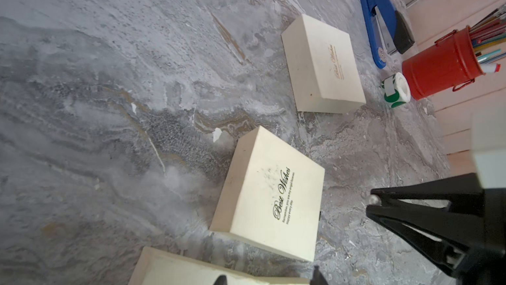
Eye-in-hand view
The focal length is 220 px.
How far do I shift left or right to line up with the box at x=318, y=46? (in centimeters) Should be 5.3 centimeters right.
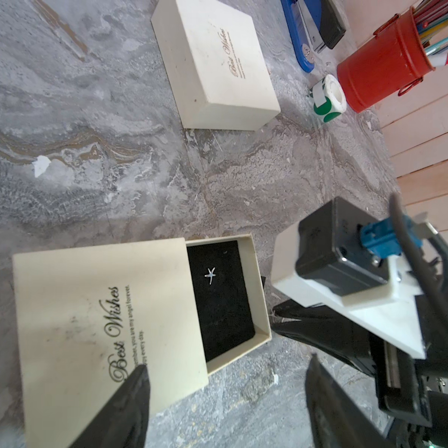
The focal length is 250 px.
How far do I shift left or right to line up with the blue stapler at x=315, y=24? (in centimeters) Should be 11.7 centimeters right.
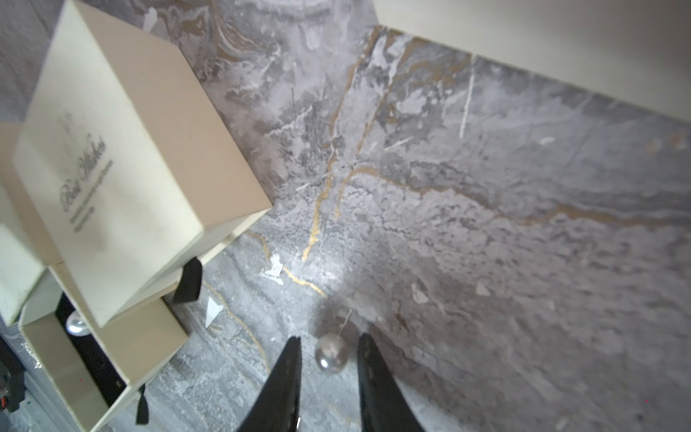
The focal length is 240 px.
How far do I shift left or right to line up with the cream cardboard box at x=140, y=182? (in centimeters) Should be 6.3 centimeters left.
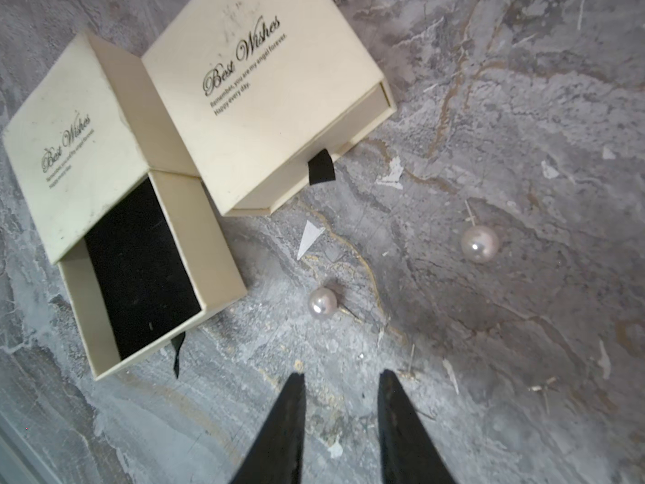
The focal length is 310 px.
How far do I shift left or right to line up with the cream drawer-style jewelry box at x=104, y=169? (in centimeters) Should be 11.4 centimeters left.
